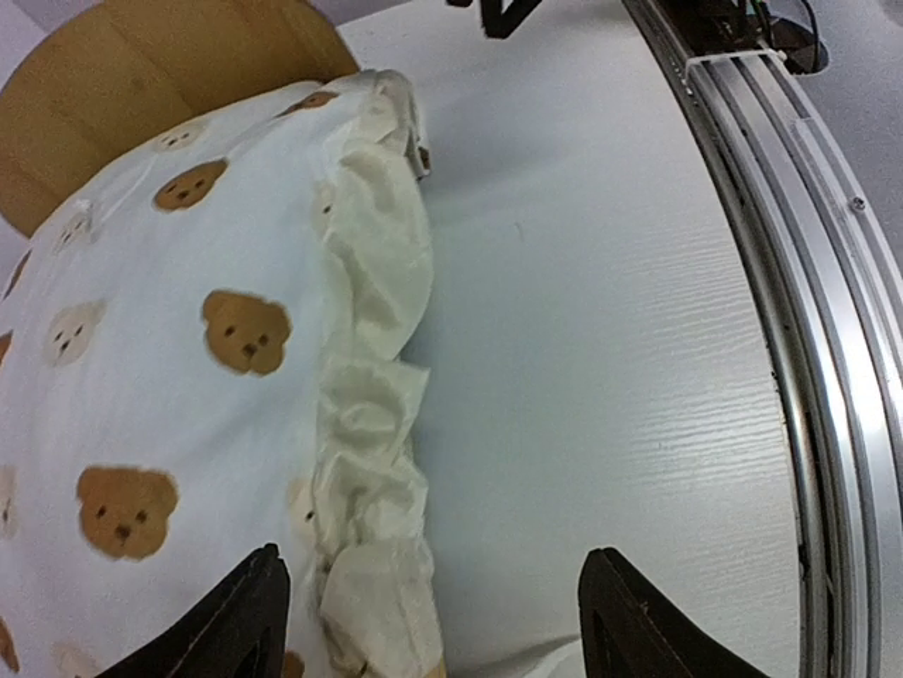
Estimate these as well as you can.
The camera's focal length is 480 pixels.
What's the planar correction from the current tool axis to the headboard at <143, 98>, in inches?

9 in to the left, 5 in up

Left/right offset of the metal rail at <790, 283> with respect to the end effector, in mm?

226 mm to the right

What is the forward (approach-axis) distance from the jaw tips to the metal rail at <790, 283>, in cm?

18 cm

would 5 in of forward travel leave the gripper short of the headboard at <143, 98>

Yes

